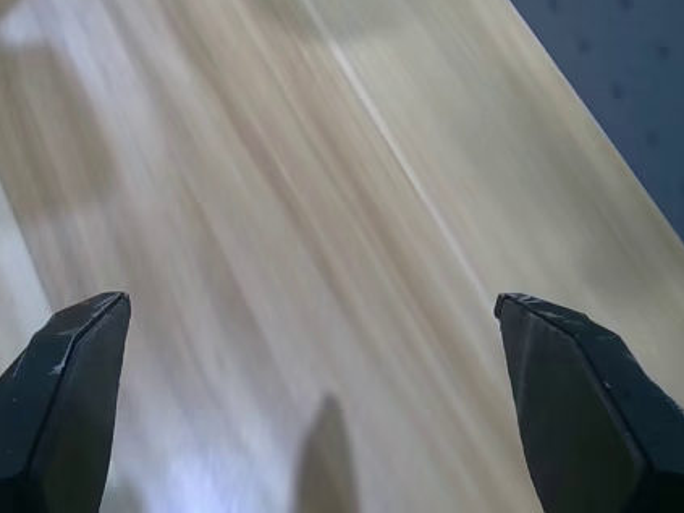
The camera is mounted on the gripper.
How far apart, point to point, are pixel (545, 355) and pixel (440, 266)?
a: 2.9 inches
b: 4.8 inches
b
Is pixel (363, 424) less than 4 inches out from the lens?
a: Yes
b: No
b
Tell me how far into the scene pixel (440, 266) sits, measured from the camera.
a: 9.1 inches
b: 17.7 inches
a
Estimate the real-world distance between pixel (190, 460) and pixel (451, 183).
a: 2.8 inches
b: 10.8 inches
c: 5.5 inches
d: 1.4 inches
c
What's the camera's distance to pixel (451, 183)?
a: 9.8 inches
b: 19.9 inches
a
